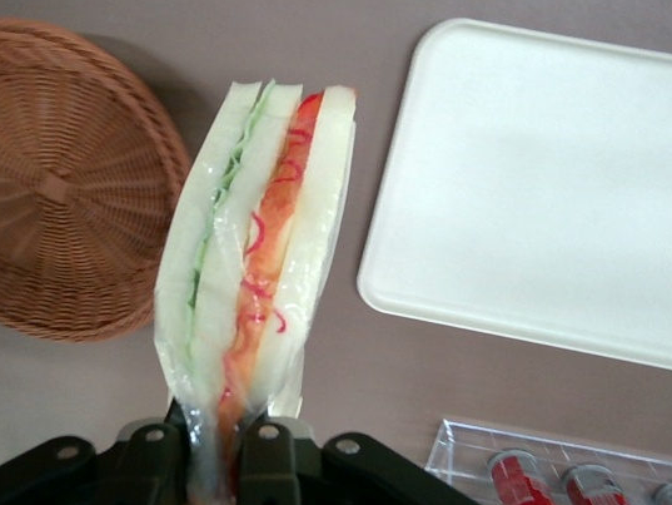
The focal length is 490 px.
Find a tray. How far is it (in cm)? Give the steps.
Position in the image: (538, 191)
Endpoints: (513, 337), (572, 37)
Size in the image = √((572 − 513)² + (337 − 37)²) = 306 px
True size ≈ 27.2 cm
Depth = focal length × true size ÷ size in the image = 490 × 27.2 ÷ 306 = 43.6 cm
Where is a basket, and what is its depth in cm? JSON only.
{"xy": [14, 178], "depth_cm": 46.1}
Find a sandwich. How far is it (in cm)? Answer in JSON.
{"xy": [250, 267], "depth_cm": 13.4}
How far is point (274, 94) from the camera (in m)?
0.171
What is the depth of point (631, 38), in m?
0.369
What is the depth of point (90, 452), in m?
0.110
